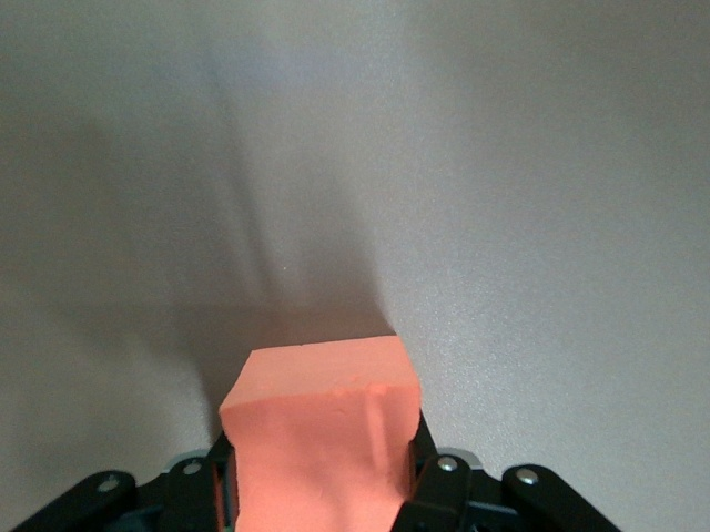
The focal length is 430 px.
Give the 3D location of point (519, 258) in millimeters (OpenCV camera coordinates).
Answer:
(71, -4, 188)

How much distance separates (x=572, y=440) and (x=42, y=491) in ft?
0.775

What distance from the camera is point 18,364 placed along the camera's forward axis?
0.176 meters

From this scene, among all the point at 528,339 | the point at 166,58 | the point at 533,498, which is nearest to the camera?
the point at 533,498

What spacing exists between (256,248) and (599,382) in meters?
0.167

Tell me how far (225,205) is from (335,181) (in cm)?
4.6

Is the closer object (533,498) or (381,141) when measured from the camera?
(533,498)

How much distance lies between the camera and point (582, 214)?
18.9 centimetres

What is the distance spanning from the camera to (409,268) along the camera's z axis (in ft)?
0.605

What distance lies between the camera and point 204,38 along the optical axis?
169 millimetres

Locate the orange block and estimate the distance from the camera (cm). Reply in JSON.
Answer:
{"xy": [322, 439], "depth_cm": 12.6}

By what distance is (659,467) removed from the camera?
204 millimetres

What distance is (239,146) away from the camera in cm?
17.4

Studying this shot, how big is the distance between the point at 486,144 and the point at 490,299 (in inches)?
2.64

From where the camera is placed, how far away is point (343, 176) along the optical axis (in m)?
0.179

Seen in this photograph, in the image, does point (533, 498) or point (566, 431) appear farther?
point (566, 431)

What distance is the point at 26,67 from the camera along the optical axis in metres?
0.165

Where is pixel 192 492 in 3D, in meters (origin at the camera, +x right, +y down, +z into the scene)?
(-0.040, 0.054, 0.102)
